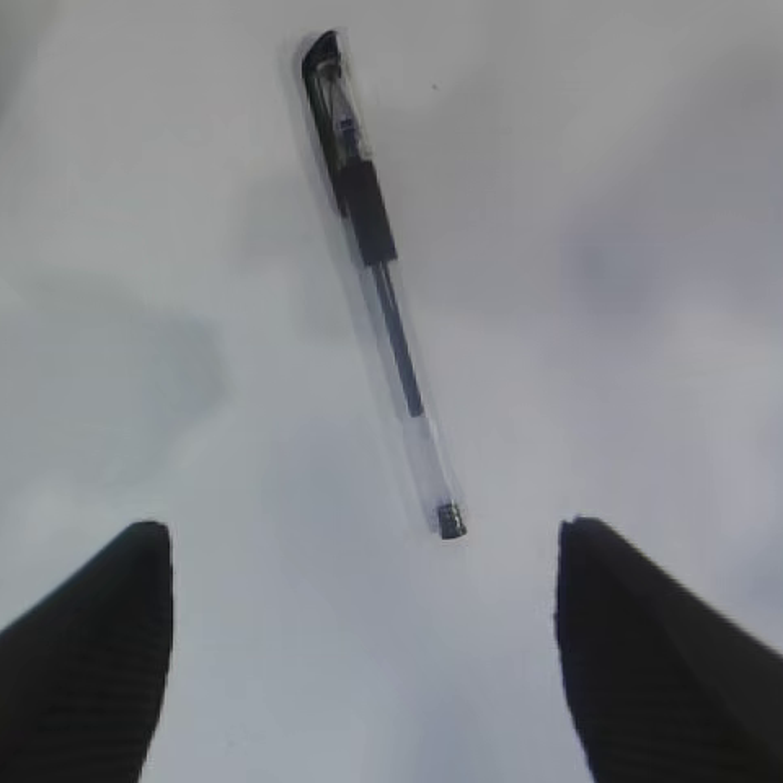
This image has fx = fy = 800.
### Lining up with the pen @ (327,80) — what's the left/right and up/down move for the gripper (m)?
Left: 0.011 meters; up: 0.066 meters.

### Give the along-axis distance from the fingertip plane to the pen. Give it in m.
0.146 meters.

